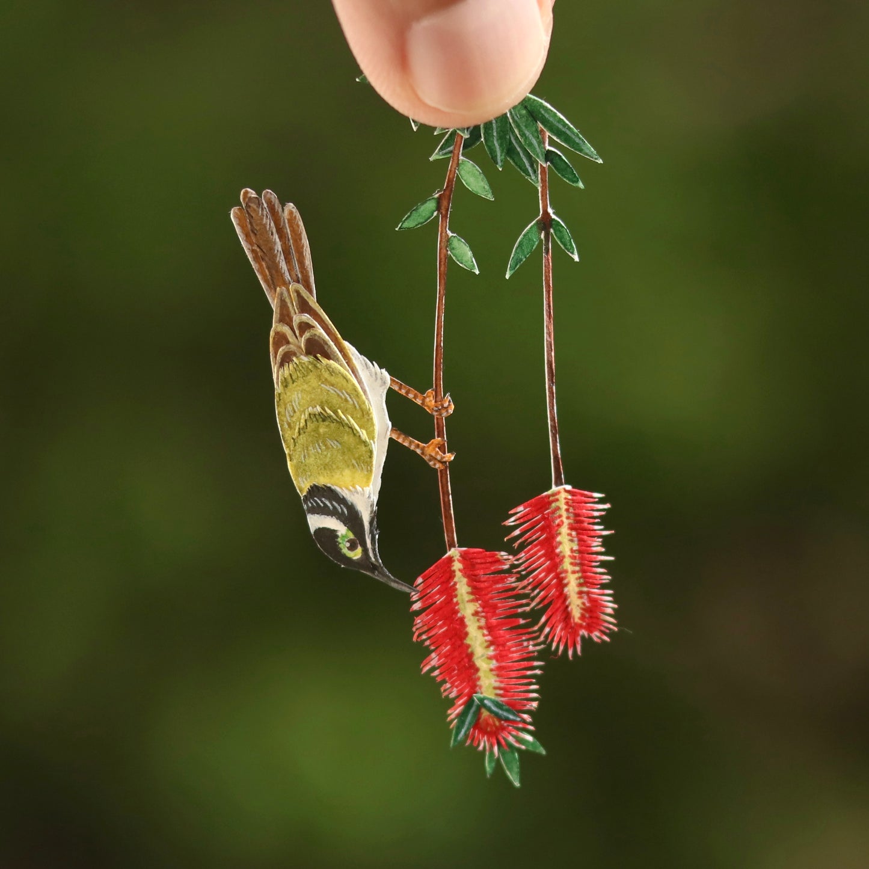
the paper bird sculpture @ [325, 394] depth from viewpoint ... 0.12 meters
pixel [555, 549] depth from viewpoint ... 0.12 meters
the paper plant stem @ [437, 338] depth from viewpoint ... 0.12 meters
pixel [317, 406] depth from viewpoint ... 0.12 meters
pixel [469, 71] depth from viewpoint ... 0.10 meters
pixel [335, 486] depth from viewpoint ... 0.12 meters
